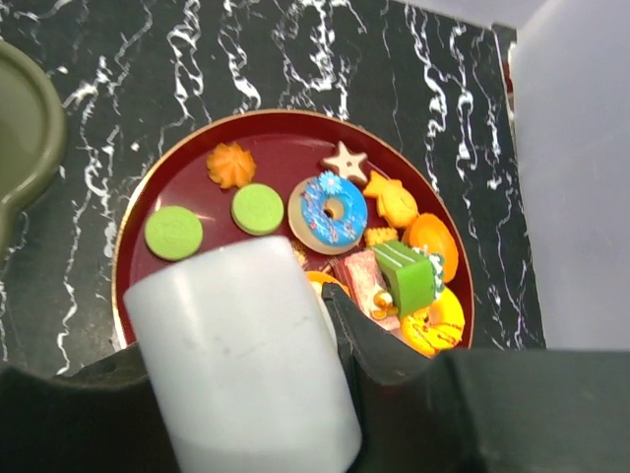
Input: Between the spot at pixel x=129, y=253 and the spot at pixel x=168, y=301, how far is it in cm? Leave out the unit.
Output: 25.6
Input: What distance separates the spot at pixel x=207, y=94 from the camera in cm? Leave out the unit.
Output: 39.2
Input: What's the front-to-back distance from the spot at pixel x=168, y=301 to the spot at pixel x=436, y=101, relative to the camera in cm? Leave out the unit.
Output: 40.8
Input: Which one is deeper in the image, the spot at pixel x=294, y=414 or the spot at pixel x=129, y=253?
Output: spot at pixel x=129, y=253
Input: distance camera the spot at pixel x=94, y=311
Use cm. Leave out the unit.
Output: 30.2
